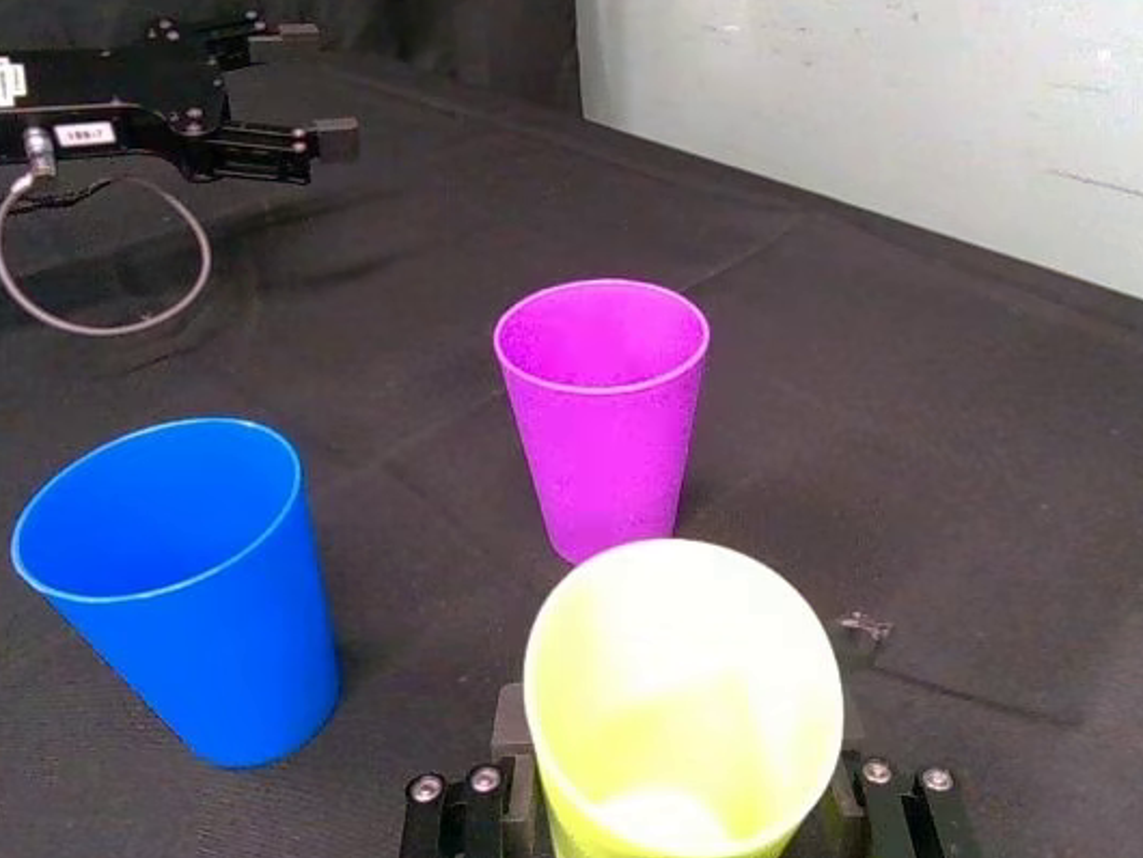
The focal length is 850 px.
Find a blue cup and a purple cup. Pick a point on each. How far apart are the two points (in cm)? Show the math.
Blue cup: pixel (193, 580), depth: about 17.5 cm
Purple cup: pixel (602, 408), depth: about 23.1 cm
Offset across the image: about 9.3 cm
Depth offset = 23.1 - 17.5 = 5.6 cm
Straight-line distance = sqrt(offset across the image^2 + depth offset^2) = sqrt(9.3^2 + 5.6^2) = 10.9 cm
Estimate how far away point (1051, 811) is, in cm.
21.9
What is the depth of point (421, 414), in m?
0.359
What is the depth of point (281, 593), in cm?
19.9
